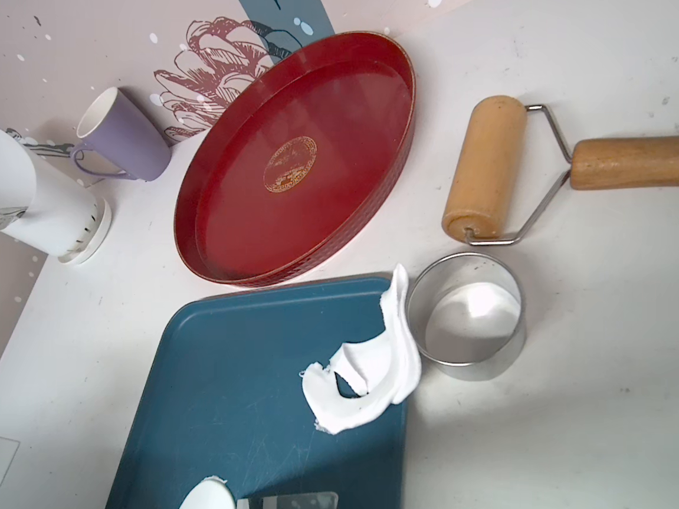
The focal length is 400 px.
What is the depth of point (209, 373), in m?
0.366
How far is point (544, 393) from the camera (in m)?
0.228
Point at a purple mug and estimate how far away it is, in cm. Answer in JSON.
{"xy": [118, 133], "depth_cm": 53.6}
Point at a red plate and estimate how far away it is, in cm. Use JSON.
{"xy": [299, 160], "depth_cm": 43.4}
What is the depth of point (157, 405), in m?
0.385
